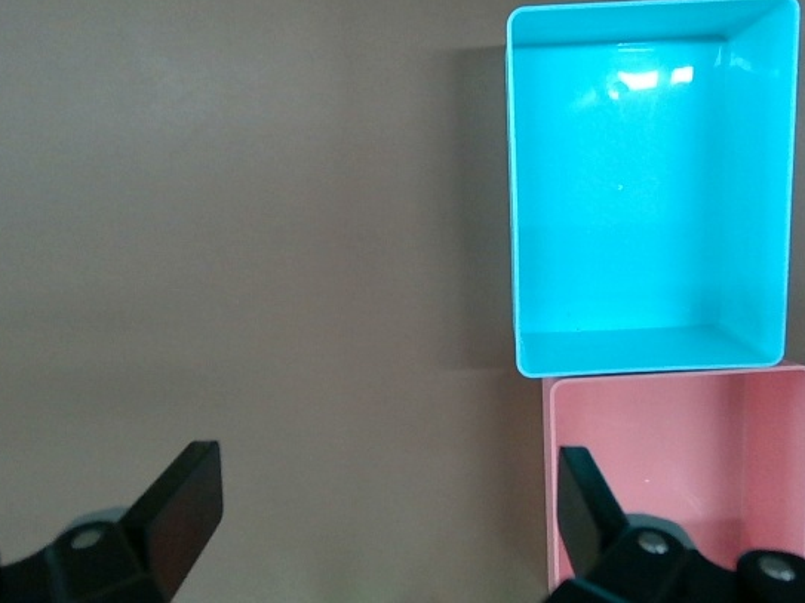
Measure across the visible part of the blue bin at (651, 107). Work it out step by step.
Physical size ≈ 32.2 cm
Opposite edges: (651, 1), (662, 369)
Size in pixels = √((662 − 651)² + (369 − 1)²) = 368 px
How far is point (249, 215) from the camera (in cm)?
59.9
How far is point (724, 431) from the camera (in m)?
0.626
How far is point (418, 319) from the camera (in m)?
0.613
